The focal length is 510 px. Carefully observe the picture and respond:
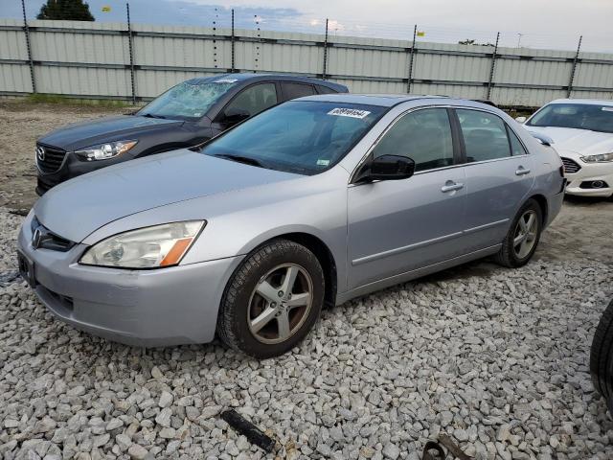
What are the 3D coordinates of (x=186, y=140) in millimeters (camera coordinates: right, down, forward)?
(-1300, -968, 5500)

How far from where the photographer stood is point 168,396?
2.66m

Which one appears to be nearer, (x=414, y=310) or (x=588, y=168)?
(x=414, y=310)

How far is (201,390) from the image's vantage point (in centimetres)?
275

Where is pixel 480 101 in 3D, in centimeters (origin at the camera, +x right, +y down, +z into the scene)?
(159, -118, 466)

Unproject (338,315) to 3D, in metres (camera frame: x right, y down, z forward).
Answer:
(0.23, 0.61, 3.61)

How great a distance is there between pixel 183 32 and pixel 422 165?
49.8 ft

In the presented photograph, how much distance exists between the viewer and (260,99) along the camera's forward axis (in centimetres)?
629

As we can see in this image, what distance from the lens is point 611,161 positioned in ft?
23.7

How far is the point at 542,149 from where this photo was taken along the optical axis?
478 cm

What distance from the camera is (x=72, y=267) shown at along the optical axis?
2.55 m

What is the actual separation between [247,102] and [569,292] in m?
4.04

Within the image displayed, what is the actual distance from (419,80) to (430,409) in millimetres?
17329

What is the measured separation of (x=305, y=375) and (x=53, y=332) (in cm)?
162

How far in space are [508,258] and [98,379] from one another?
11.5ft

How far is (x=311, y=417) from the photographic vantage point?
2578 mm

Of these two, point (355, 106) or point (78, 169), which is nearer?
point (355, 106)

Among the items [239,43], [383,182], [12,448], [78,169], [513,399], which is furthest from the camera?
[239,43]

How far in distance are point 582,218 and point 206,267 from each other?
19.3ft

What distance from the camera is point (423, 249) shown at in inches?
145

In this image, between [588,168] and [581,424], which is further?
[588,168]

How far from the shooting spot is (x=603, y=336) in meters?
2.57

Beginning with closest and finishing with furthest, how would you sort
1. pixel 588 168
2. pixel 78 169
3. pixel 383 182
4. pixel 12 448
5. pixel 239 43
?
pixel 12 448 → pixel 383 182 → pixel 78 169 → pixel 588 168 → pixel 239 43
